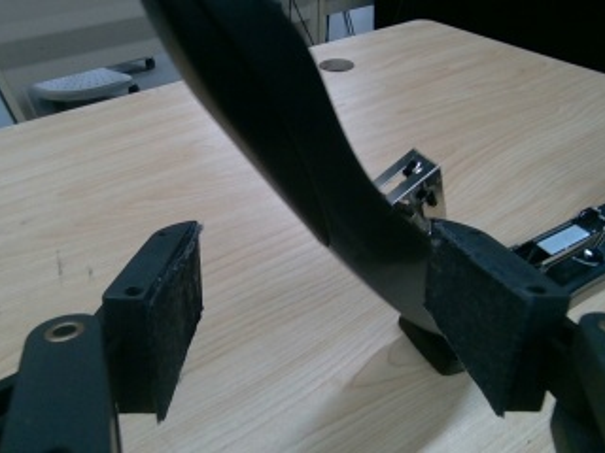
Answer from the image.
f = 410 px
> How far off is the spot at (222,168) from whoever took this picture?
Roughly 39.4 cm.
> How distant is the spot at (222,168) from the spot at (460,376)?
Roughly 26.8 cm.
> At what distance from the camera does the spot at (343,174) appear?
Roughly 11.5 cm.
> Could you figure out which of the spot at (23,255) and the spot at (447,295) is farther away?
The spot at (23,255).
